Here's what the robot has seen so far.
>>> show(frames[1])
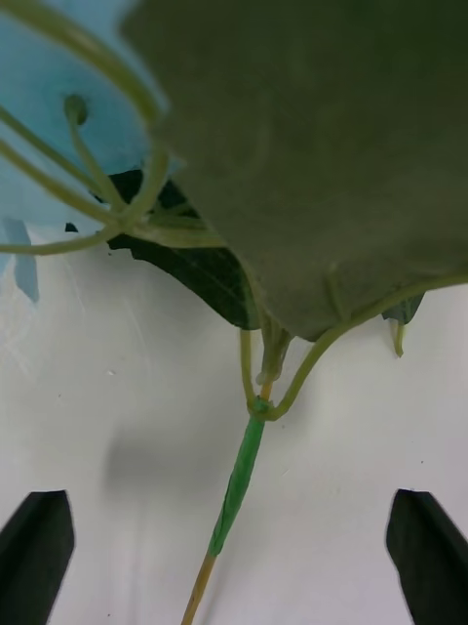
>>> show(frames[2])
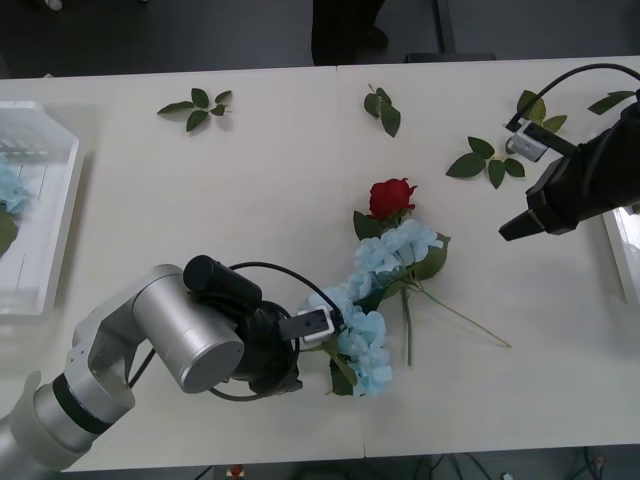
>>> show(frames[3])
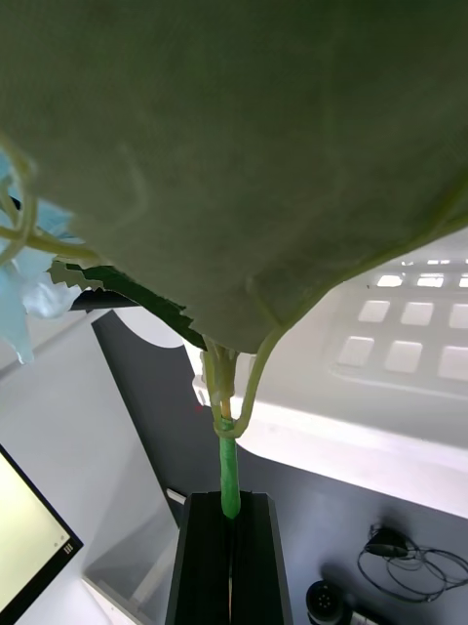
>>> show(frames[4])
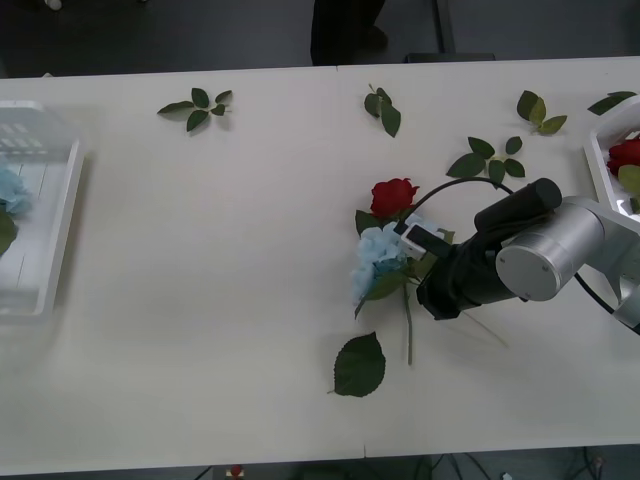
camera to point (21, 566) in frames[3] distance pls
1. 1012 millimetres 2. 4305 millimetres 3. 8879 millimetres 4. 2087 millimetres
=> 1
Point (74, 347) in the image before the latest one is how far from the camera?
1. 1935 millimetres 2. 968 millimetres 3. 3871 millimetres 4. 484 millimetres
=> 1
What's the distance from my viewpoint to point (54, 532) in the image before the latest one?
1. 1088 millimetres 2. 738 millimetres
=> 1
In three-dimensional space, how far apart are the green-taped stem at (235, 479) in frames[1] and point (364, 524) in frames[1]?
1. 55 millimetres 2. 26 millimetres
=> 1
